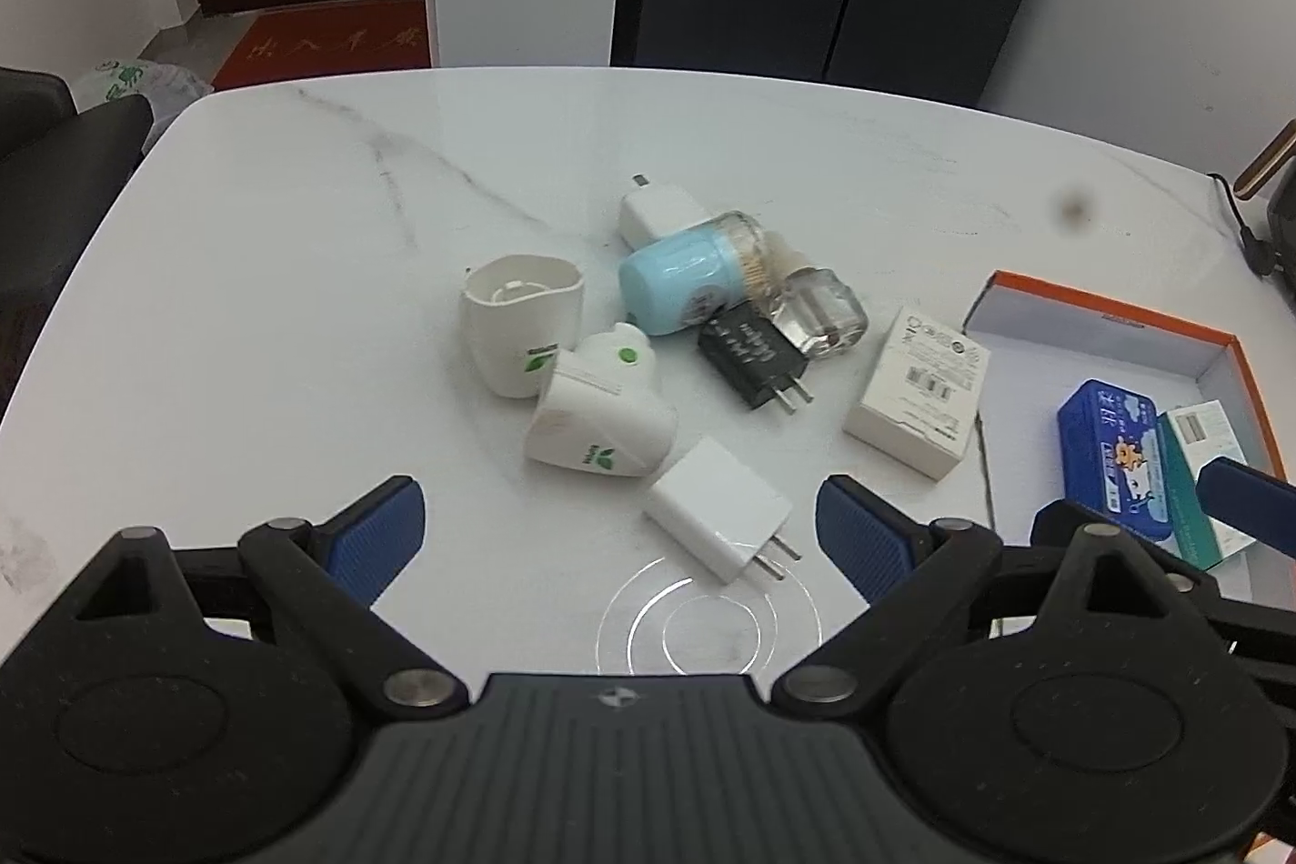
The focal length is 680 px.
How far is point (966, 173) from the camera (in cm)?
46.8
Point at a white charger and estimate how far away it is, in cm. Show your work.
Pixel: (708, 498)
Edges: (695, 556), (763, 481)
Size in pixels = √((763 - 695)² + (556 - 481)²) = 101 px
True size ≈ 4.2 cm
Distance = focal length × true size / size in pixels = 680 × 4.2 / 101 = 28.3 cm
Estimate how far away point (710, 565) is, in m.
0.27
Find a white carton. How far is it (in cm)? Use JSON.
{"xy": [916, 408], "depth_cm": 30.1}
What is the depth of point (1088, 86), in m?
1.05
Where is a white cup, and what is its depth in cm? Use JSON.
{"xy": [522, 302], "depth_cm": 27.1}
